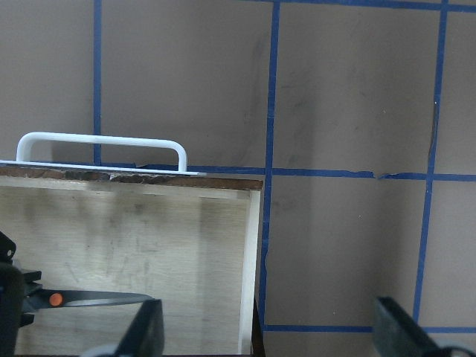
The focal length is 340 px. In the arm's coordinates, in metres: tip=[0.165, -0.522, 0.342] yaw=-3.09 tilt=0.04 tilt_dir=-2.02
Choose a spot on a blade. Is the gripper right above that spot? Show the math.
Blade: at (43, 299)
Going straight down, the gripper lands at: (248, 227)
Gap right in the picture: about -0.176 m
Gap up in the picture: about -0.047 m
Picture right, in the arm's axes = (cos(yaw), sin(yaw)) = (cos(-3.09), sin(-3.09)) = (-0.999, -0.052)
Picture up, in the arm's axes = (-sin(yaw), cos(yaw)) = (0.052, -0.999)
Move = gap right * picture right + gap up * picture up = -0.176 * (-0.999, -0.052) + (-0.047) * (0.052, -0.999) = (0.173, 0.056) m
New position = tip + move = (0.165, -0.522) + (0.173, 0.056) = (0.338, -0.466) m
Length of the move = sqrt(0.173^2 + 0.056^2) = 0.182 m
Lined up (within 0.02 m)? 0.182 >= 0.02, so no
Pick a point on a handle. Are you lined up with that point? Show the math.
Handle: at (24, 150)
Going straight down, the gripper lands at: (248, 227)
Gap right in the picture: about -0.222 m
Gap up in the picture: about 0.080 m
Picture right, in the arm's axes = (cos(yaw), sin(yaw)) = (cos(-3.09), sin(-3.09)) = (-0.999, -0.052)
Picture up, in the arm's axes = (-sin(yaw), cos(yaw)) = (0.052, -0.999)
Move = gap right * picture right + gap up * picture up = -0.222 * (-0.999, -0.052) + 0.080 * (0.052, -0.999) = (0.226, -0.068) m
New position = tip + move = (0.165, -0.522) + (0.226, -0.068) = (0.391, -0.590) m
Length of the move = sqrt(0.226^2 + (-0.068)^2) = 0.236 m
Lined up (within 0.02 m)? 0.236 >= 0.02, so no
